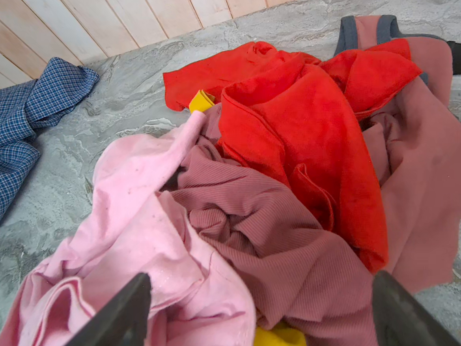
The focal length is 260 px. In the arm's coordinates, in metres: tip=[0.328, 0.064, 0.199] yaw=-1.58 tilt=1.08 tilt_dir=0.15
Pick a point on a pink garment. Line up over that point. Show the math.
Pink garment: pixel (308, 280)
Spot straight below the gripper: (300, 302)
Gap right in the picture: about 0.007 m
Gap up in the picture: about 0.012 m
Picture right, in the arm's axes = (cos(yaw), sin(yaw)) = (cos(-1.58), sin(-1.58)) = (-0.009, -1.000)
Picture up, in the arm's axes = (-sin(yaw), cos(yaw)) = (1.000, -0.009)
Move = gap right * picture right + gap up * picture up = 0.007 * (-0.009, -1.000) + 0.012 * (1.000, -0.009) = (0.012, -0.007) m
Target = tip + move = (0.328, 0.064) + (0.012, -0.007) = (0.340, 0.057) m
Distance to move = sqrt(0.012^2 + (-0.007)^2) = 0.014 m
Lined up to begin with (within 0.02 m)? 0.014 < 0.02, so yes
